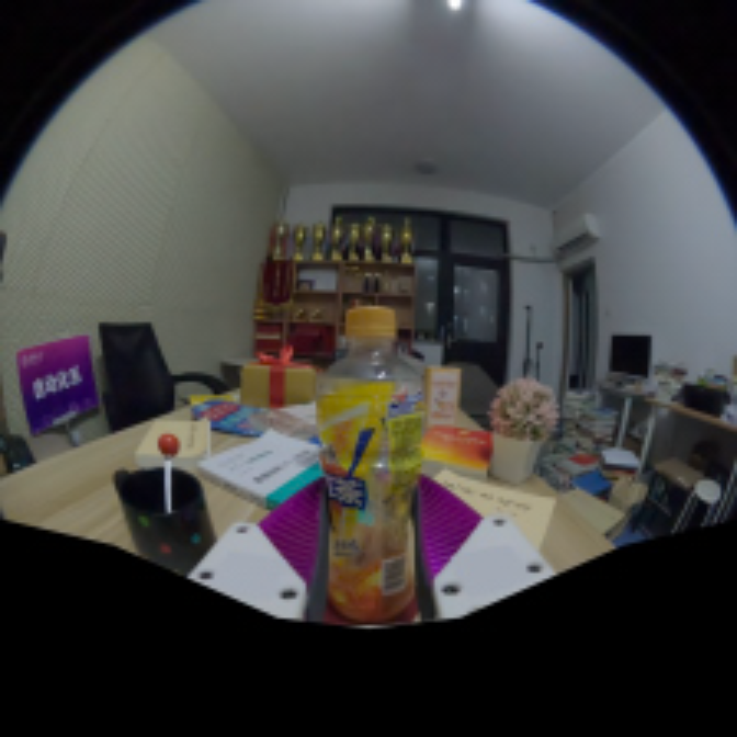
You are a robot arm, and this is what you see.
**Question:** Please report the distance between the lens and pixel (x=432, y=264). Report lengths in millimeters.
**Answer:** 3269 millimeters

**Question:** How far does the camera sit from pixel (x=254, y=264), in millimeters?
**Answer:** 2900 millimeters

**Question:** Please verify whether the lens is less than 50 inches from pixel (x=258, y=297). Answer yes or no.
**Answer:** no

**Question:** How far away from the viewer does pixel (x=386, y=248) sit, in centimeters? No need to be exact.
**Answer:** 302 centimeters

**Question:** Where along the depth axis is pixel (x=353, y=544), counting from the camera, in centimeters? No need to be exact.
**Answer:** 12 centimeters

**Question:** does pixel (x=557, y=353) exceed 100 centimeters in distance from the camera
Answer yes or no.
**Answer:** yes

